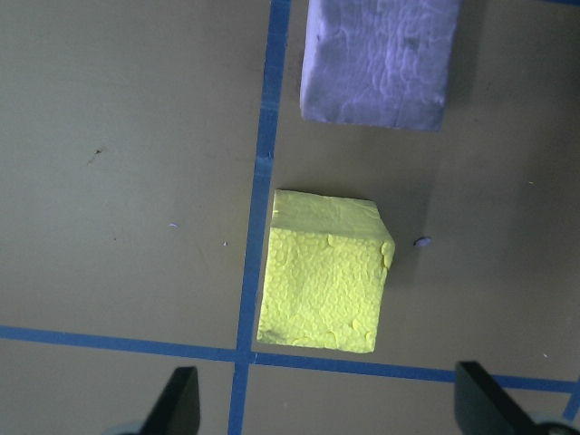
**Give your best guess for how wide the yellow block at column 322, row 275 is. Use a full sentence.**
Width-wise, the yellow block at column 322, row 275 comes in at 56 mm.

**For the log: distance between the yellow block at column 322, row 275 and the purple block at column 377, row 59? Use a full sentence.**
The real-world distance between the yellow block at column 322, row 275 and the purple block at column 377, row 59 is approximately 95 mm.

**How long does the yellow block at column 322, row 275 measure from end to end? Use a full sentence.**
The longest side of the yellow block at column 322, row 275 is approximately 83 mm.

